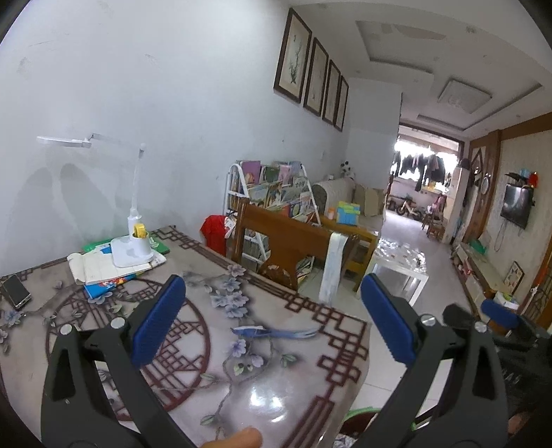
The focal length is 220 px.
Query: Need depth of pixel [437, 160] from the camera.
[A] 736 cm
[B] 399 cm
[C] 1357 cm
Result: B
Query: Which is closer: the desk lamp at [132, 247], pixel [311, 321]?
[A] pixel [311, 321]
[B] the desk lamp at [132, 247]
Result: A
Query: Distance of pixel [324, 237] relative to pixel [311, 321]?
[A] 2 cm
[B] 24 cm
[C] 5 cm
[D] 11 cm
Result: B
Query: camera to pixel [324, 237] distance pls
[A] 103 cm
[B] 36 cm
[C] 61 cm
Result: C
